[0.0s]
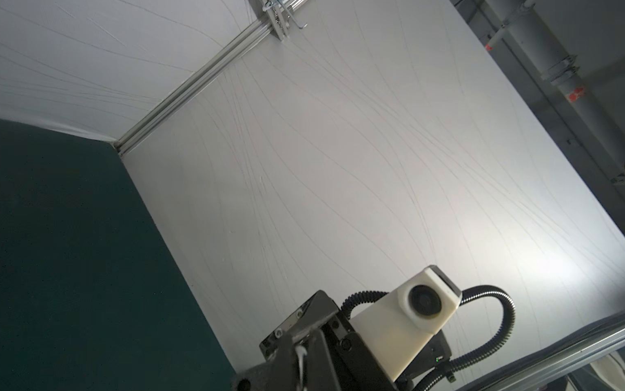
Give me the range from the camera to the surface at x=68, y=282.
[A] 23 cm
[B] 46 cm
B
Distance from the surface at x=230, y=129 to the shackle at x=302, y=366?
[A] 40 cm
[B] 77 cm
B
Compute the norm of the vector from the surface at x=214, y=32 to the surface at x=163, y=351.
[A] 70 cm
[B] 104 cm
A
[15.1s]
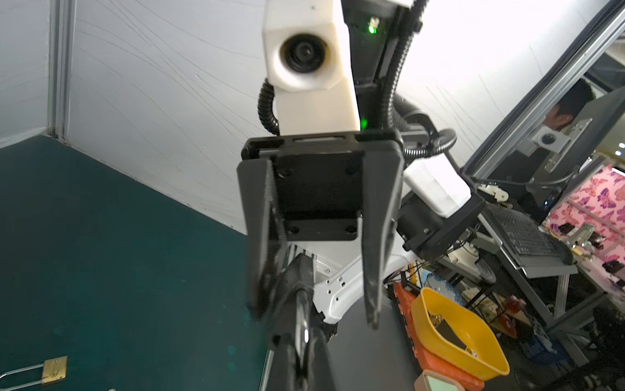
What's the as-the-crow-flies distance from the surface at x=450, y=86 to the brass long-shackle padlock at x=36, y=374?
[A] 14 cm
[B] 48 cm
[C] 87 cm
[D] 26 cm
C
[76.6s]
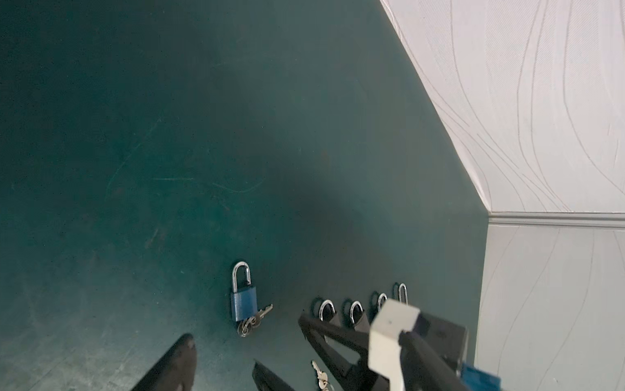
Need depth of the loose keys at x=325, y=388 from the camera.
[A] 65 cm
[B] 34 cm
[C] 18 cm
B
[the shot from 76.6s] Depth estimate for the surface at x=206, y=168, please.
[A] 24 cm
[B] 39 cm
A
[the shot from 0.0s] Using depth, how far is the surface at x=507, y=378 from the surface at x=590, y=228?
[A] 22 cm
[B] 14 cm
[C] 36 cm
C
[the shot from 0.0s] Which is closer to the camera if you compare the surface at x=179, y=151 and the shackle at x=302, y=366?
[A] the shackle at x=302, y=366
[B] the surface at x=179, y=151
A
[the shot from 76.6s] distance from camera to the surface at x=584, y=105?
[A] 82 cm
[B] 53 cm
B
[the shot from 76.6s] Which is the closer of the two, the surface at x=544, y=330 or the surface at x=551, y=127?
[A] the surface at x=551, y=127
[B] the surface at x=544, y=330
A
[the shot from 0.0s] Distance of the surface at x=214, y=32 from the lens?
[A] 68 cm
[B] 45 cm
A
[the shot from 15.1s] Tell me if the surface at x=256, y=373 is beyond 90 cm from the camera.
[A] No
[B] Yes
A
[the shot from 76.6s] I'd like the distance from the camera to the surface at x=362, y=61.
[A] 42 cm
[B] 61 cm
A
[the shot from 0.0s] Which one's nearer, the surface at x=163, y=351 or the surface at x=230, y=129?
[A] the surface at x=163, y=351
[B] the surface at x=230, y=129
A
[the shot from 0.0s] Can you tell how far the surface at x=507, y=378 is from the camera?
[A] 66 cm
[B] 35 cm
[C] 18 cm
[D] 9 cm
A
